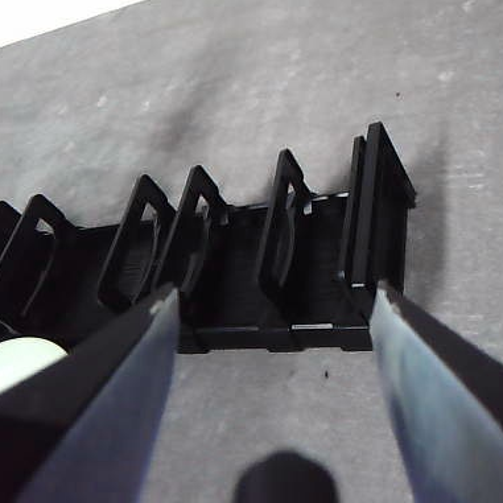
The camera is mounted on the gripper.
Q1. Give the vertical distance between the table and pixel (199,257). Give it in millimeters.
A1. about 30 mm

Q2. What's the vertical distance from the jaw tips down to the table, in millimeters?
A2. about 227 mm

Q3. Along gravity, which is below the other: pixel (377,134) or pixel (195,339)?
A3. pixel (195,339)

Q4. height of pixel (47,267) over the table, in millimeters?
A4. about 30 mm

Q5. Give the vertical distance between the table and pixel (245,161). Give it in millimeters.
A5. about 0 mm

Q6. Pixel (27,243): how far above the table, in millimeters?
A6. about 62 mm

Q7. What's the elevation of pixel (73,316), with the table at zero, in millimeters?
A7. about 15 mm

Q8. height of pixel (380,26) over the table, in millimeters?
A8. about 0 mm

